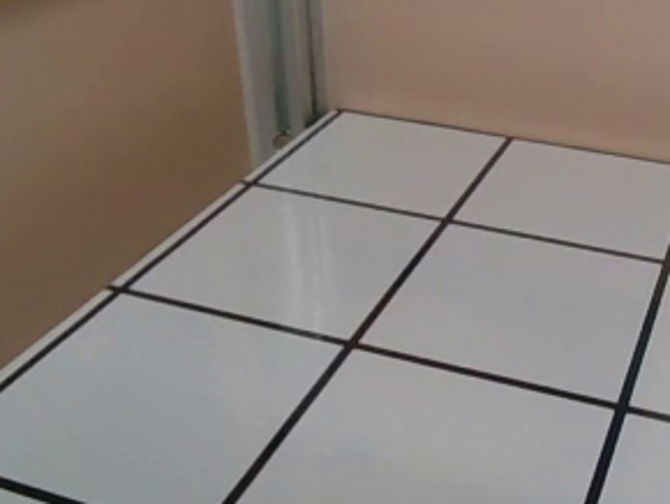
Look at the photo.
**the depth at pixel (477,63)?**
507 mm

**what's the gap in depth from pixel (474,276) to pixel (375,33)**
155 mm

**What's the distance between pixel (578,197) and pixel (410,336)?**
135 mm

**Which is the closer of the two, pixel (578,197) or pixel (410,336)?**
pixel (410,336)

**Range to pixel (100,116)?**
427 mm

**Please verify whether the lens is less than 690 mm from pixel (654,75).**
yep

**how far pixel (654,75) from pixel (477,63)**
98 mm

